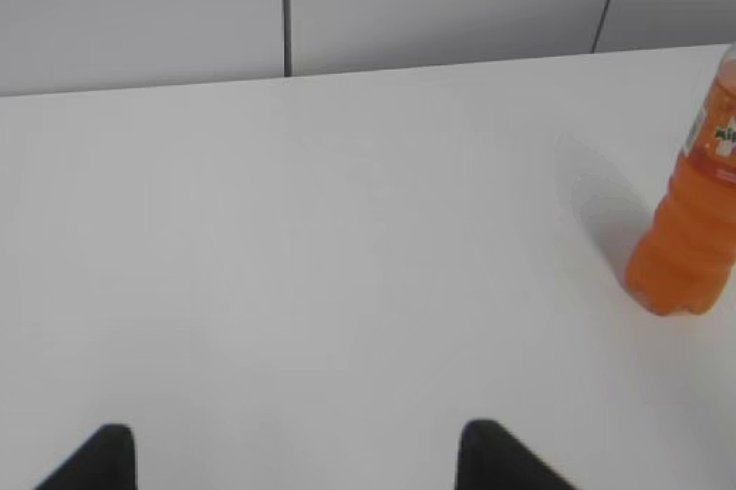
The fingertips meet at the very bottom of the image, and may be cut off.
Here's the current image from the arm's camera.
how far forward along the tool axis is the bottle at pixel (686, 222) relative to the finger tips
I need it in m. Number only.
0.314
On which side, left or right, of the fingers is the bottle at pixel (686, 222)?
right
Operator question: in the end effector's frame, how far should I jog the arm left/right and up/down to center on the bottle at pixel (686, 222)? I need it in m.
0.243 to the right; 0.053 down
